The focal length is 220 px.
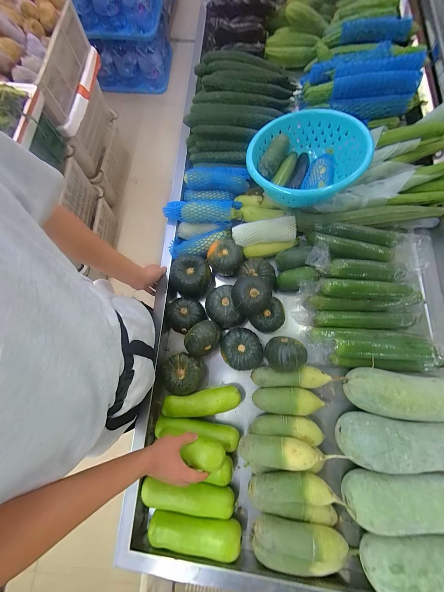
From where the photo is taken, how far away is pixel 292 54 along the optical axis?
0.927 meters

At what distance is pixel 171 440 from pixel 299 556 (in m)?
0.340

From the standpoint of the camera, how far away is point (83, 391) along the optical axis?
0.999 feet

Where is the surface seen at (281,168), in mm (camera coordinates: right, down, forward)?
(180, -385, 667)

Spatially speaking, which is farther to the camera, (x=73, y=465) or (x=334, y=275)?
(x=334, y=275)

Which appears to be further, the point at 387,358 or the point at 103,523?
the point at 103,523

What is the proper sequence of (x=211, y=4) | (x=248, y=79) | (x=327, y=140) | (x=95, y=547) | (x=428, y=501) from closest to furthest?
(x=428, y=501), (x=327, y=140), (x=248, y=79), (x=211, y=4), (x=95, y=547)

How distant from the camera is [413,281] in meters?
0.564

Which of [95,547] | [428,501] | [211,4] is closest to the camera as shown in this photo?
[428,501]

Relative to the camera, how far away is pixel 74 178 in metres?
1.087

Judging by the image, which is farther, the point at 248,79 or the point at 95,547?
the point at 95,547

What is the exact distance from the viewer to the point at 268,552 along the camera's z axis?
18.08 inches

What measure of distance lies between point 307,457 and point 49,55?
1684 mm

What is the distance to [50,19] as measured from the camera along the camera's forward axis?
92.3 centimetres

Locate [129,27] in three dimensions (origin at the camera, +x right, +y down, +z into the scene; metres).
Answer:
(-0.611, -1.784, 1.458)

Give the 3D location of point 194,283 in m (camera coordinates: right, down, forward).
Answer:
(-0.081, -0.036, 0.643)

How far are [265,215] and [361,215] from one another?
273 millimetres

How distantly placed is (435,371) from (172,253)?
2.538 feet

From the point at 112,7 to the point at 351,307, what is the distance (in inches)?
88.32

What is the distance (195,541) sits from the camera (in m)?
0.491

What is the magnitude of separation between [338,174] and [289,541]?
3.007ft

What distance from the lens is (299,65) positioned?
2.995 feet

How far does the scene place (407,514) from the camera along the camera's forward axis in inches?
16.61
